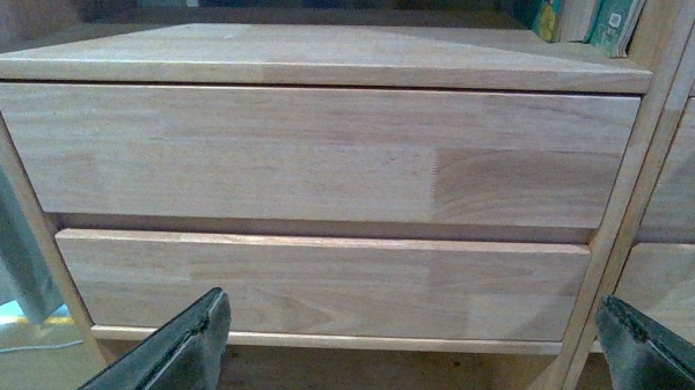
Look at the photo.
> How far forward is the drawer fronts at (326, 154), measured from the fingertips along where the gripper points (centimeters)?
Approx. 30.6 cm.
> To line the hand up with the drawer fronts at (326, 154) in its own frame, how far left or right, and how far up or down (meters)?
Move 0.047 m to the left and 0.093 m down.
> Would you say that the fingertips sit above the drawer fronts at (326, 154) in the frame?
No.
